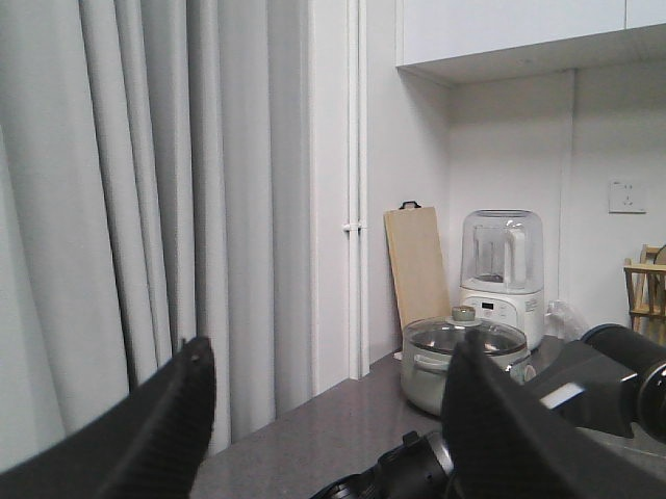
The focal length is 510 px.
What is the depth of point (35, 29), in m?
0.627
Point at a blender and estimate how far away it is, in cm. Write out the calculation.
Location: (504, 265)
Endpoints: (460, 284), (543, 284)
Span in the image = 543 - 460 = 83 px
Physical span ≈ 21.4 cm
Depth = focal length * physical span / span in the image = 510 * 21.4 / 83 = 131.5 cm
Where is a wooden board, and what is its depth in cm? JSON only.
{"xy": [415, 265], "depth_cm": 137.1}
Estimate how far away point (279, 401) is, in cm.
105.0
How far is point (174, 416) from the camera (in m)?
0.083
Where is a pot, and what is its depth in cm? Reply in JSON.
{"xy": [425, 382], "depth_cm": 98.0}
